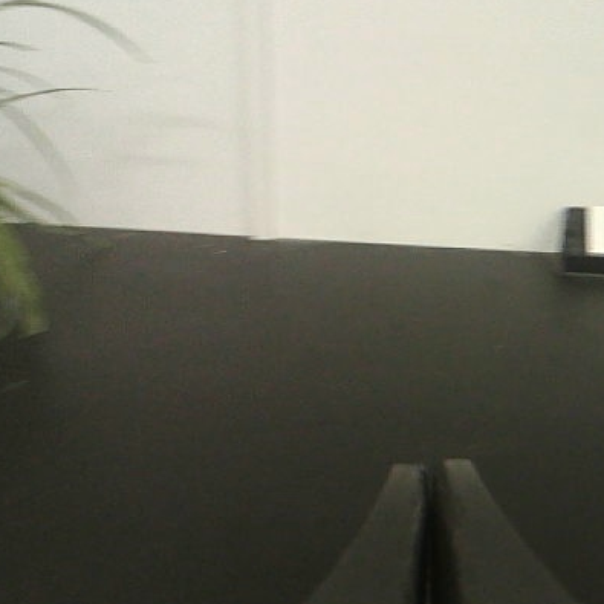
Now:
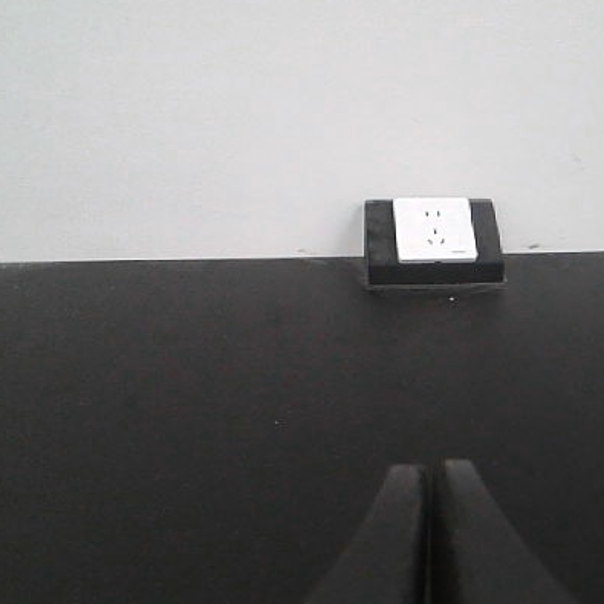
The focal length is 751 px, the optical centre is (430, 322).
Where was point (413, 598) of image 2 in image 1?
on the gripper
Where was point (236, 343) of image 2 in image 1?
[464, 301]
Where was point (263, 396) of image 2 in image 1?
[488, 334]
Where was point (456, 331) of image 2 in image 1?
out of view
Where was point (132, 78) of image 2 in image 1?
[401, 105]
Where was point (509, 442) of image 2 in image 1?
out of view
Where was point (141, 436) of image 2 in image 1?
[406, 348]
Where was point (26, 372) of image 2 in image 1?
[321, 305]
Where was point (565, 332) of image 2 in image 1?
out of view
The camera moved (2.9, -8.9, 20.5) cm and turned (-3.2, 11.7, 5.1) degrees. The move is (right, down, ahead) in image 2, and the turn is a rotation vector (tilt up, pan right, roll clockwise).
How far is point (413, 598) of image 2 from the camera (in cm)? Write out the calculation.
Match in image 1: it moves with the camera, so can't triangulate
Estimated depth ≈ 8.1 cm
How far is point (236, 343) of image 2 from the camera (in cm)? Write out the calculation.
Match in image 1: (464, 301)
Lens distortion: small
Without the rotation = (464, 301) rotated by (3.2, -11.7, -5.1) degrees = (306, 262)
Parallax in y = 262 − 343 = -81 px
Pixels from centre = 262 − 322 = -60 px
Depth = (focal length × move down − pixels from centre × move ahead) / parallax = (751 × (-8.9) − (-60) × 20.5) / (-81) = (-6683.9 − (-1230)) / (-81) = -5453.9 / (-81) = 67.3 cm
